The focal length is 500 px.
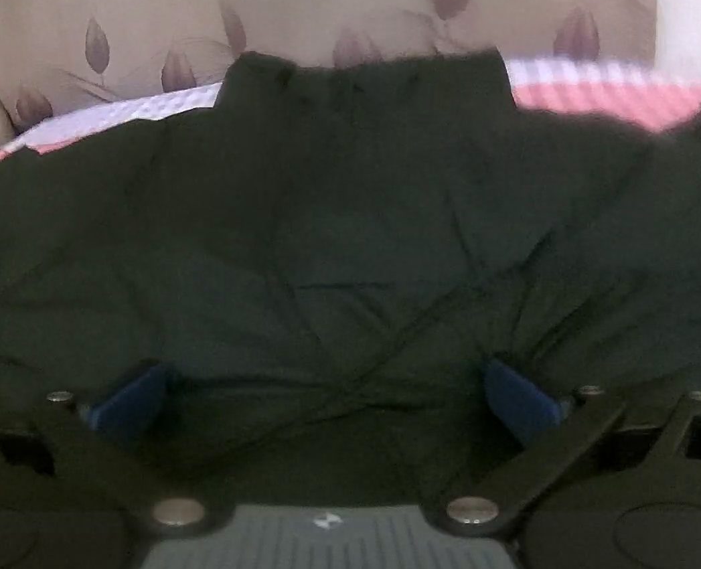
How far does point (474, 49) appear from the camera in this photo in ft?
1.567

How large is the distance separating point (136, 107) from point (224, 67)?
130mm

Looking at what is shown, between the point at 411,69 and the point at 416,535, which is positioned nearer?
the point at 416,535

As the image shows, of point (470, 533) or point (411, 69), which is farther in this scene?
point (411, 69)

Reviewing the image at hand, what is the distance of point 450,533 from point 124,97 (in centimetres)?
75.1

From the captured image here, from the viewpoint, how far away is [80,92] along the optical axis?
654 mm

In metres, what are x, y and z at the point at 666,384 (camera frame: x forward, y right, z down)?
(0.116, 0.088, 0.029)

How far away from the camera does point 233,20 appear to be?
51.4cm

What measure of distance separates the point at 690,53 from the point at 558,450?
559 mm

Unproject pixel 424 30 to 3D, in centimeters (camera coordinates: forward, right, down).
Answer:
(48.9, 8.4, -27.6)

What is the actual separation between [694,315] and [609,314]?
1.43 inches

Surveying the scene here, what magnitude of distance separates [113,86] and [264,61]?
0.417 m

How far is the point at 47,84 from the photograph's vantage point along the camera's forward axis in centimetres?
63.9

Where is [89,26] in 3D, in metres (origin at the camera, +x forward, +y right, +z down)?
(0.573, -0.375, -0.368)

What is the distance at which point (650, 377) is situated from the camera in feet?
0.396

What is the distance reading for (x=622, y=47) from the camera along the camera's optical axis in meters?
0.435

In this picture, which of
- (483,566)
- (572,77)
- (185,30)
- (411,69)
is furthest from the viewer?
(185,30)

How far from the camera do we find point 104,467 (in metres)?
0.065

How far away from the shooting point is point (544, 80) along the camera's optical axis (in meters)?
0.427

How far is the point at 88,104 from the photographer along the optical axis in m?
0.664

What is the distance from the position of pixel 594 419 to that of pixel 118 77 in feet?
2.440

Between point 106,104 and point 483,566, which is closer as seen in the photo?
point 483,566

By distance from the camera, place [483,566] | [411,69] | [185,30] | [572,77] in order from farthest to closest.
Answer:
[185,30] > [572,77] > [411,69] > [483,566]
